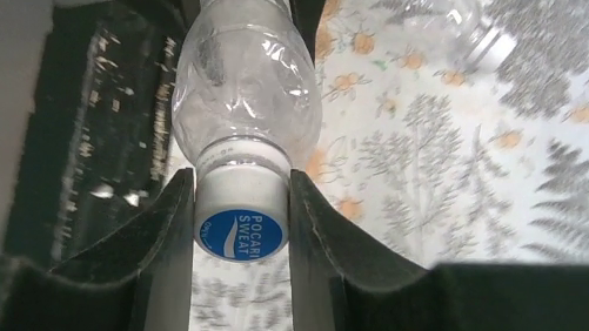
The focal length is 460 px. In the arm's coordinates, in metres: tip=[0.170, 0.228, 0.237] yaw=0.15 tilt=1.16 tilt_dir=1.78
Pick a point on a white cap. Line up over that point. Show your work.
White cap: pixel (242, 198)
Going straight down, the gripper lands at: (245, 181)
Error right in the image ≈ 0.002 m
Error up in the image ≈ -0.008 m
Image right, in the arm's axes = (cos(yaw), sin(yaw)) = (cos(0.15), sin(0.15)) = (0.989, 0.149)
Image up, in the arm's axes = (-sin(yaw), cos(yaw)) = (-0.149, 0.989)
Move = error right × image right + error up × image up = 0.002 × (0.989, 0.149) + (-0.008) × (-0.149, 0.989) = (0.003, -0.008) m
New position = tip + move = (0.170, 0.228) + (0.003, -0.008) = (0.173, 0.220) m
Length of the move = √(0.003² + (-0.008)²) = 0.009 m
Lined up before the move (within 0.02 m)? 0.009 < 0.02, so yes
